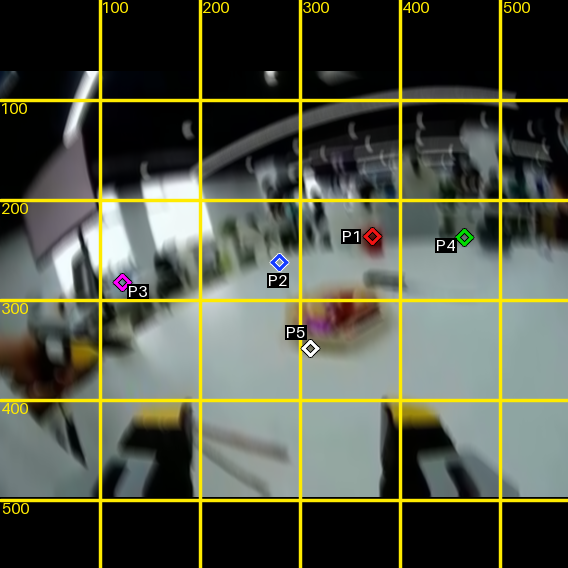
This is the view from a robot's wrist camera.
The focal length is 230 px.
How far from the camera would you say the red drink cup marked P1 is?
Around 0.83 m.

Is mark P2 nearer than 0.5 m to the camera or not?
Nope.

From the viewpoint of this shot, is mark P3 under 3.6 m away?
Yep.

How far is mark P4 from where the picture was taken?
Around 2.01 m.

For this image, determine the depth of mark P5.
Around 0.37 m.

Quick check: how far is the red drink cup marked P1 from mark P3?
Around 2.36 m.

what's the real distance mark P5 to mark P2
Around 0.74 m.

